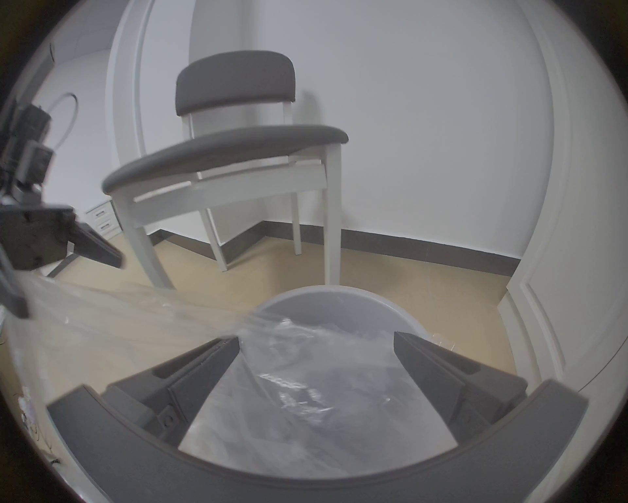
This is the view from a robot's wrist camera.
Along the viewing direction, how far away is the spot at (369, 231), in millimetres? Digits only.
674
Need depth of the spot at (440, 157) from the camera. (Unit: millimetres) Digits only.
434
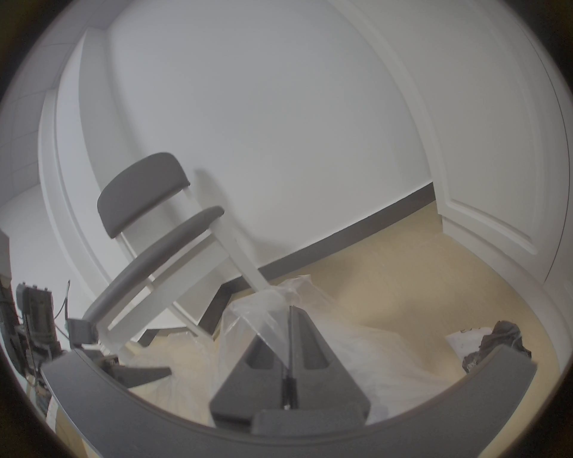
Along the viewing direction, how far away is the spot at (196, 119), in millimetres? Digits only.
513
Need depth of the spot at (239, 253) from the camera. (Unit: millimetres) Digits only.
285
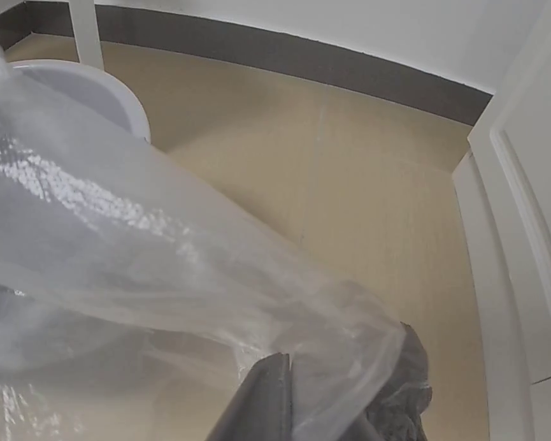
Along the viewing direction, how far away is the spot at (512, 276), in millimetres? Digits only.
334
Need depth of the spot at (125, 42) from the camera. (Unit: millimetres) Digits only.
674
